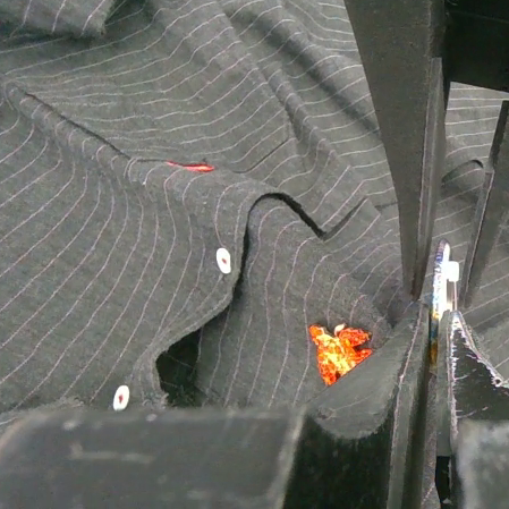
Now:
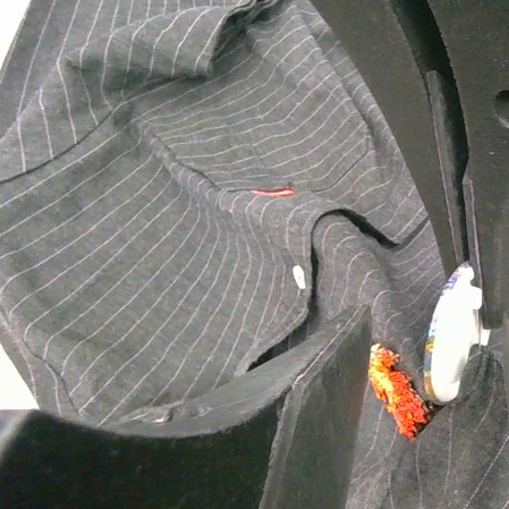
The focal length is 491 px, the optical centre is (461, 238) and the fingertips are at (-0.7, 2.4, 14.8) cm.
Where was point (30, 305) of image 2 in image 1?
out of view
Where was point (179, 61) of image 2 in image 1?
[65, 16]
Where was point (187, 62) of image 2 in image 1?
[75, 19]
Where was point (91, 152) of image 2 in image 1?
out of view
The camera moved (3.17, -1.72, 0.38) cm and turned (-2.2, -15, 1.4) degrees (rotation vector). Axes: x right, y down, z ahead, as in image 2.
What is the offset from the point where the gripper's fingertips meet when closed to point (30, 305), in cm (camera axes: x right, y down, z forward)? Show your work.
Same point in image 1: out of view, so can't triangulate
Depth ≈ 25.5 cm
Right of the camera ≈ -22.7 cm
Down from the camera ≈ 3.5 cm
From the fingertips = (right, down, depth) − fingertips = (-22.7, 3.5, 25.5) − (-0.7, 2.4, 14.8) = (-22.0, 1.1, 10.7) cm
Would the fingertips close on that exact spot? no
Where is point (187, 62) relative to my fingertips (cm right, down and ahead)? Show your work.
Same point in image 1: (75, 19)
Lens distortion: small
With the camera's turn undone = (75, 19) rotated by (2.2, 15, -1.4) degrees = (242, 37)
Disparity in x = 242 − 187 = 55 px
Pixels from centre = 242 − 461 = -219 px
Depth = (focal length × move right − pixels from centre × move ahead) / disparity = (491 × 3.17 − (-219) × 0.38) / 55 = (1556.47 − (-83.22)) / 55 = 1639.69 / 55 = 29.8 cm
Right of the camera ≈ -16.8 cm
Down from the camera ≈ -10.8 cm
From the fingertips = (right, down, depth) − fingertips = (-16.8, -10.8, 29.8) − (-0.7, 2.4, 14.8) = (-16.1, -13.2, 15.0) cm
Would the fingertips close on that exact spot? no
